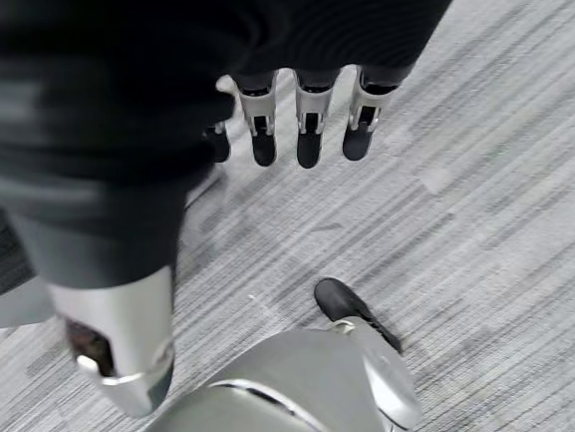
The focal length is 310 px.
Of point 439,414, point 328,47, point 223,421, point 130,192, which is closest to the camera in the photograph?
point 130,192

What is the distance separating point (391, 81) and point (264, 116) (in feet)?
0.286

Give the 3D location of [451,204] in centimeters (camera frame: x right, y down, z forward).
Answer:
(29.4, -2.1, 57.4)

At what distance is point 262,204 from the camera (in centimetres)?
63.4

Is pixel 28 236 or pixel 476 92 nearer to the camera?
pixel 28 236

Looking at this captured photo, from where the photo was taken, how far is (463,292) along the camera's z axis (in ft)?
1.812

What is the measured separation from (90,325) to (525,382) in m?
0.674

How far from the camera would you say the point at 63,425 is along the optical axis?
622mm

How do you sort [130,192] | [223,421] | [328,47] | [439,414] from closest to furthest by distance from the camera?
[130,192] → [328,47] → [223,421] → [439,414]

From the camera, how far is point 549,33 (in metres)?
0.592

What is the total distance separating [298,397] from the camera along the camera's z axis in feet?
0.488

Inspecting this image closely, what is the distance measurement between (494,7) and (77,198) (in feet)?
2.644

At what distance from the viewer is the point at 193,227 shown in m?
0.651

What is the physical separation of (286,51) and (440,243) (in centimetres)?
57.4

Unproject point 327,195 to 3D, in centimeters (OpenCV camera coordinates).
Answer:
(7.7, -4.0, 61.5)

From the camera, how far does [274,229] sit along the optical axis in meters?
0.620

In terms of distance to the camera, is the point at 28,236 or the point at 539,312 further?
the point at 539,312

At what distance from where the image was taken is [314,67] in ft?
0.274

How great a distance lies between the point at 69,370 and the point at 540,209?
3.157 feet

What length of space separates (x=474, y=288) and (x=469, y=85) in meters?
0.369

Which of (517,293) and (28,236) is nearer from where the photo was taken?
(28,236)

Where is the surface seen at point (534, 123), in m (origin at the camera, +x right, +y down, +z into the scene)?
(0.433, -0.161, 0.573)

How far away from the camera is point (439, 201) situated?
1.897ft
